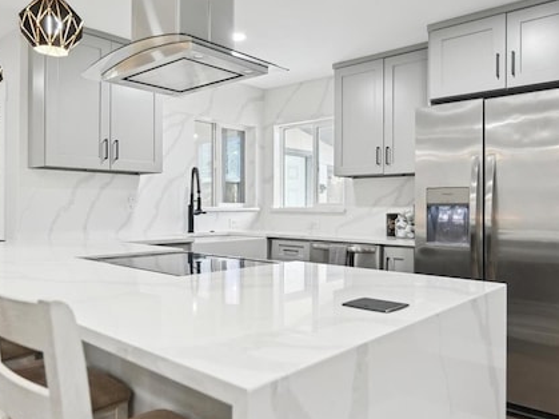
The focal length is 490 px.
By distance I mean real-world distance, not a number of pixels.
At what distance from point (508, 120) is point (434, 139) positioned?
45 cm

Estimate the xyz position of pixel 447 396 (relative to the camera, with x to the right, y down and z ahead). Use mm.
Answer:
(409, 460, 1240)

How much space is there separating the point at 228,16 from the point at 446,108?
1675 mm

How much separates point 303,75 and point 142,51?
3042mm

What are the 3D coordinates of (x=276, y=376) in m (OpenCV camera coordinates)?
(-0.01, 0.25, 0.74)

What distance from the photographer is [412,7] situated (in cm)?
326

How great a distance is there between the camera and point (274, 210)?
5.43m

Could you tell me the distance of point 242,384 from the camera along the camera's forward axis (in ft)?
2.28

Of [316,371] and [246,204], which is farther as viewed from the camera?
[246,204]

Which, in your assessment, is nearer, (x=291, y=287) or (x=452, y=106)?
(x=291, y=287)

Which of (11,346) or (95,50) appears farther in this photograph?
(95,50)

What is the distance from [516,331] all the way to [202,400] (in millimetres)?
2326

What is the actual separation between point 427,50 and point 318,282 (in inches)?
116

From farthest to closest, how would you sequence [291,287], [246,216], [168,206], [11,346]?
1. [246,216]
2. [168,206]
3. [11,346]
4. [291,287]

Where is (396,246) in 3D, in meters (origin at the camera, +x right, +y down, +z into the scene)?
(0.86, 0.27, 3.70)

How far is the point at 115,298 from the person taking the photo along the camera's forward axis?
1269 mm

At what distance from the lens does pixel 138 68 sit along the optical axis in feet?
7.02

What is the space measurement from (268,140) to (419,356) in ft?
14.9

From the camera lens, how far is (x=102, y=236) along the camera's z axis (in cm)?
396

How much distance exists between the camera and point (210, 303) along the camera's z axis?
123 centimetres

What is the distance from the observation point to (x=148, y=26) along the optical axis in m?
2.15

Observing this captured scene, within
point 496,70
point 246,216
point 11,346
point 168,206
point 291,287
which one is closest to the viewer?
point 291,287

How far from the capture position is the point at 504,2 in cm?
317
